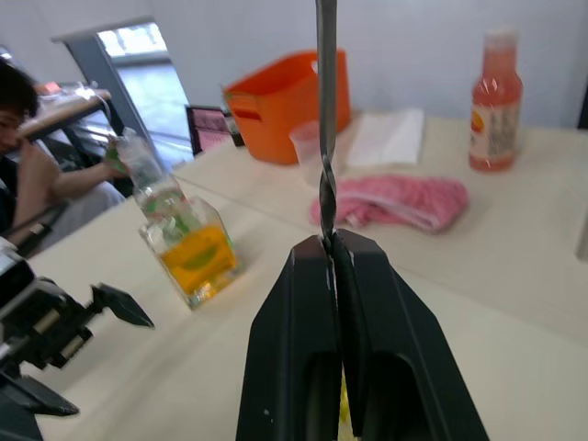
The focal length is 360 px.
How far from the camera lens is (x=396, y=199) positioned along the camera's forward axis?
1.606 feet

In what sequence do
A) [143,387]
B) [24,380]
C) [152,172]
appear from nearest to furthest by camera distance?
1. [24,380]
2. [143,387]
3. [152,172]

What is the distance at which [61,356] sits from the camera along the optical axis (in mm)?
317

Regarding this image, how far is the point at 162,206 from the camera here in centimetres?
43.4

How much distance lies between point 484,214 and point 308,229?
0.241m

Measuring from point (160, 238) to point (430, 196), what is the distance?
34.0 centimetres

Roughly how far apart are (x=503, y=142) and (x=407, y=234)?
19.8 centimetres

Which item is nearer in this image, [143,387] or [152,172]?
[143,387]

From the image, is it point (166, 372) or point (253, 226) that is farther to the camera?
point (253, 226)

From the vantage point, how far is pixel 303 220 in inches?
22.17

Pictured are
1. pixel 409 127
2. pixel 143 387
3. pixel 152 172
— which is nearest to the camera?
pixel 143 387

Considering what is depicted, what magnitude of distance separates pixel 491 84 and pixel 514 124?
2.64 inches

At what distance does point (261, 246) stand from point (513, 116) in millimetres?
393

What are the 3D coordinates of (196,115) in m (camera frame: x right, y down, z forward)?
(-0.322, -0.336, 1.194)

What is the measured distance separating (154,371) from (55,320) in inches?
5.25

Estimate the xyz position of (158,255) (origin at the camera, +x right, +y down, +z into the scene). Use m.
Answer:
(-0.155, 0.044, 0.415)

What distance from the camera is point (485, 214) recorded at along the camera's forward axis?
0.476m

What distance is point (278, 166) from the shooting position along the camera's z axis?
0.721 m

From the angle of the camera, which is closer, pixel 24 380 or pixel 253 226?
pixel 24 380

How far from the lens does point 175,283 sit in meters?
0.441

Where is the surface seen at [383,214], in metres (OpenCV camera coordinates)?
(0.125, -0.004, 0.507)

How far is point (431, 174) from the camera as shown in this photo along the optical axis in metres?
0.580

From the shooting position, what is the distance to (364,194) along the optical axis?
0.508 metres
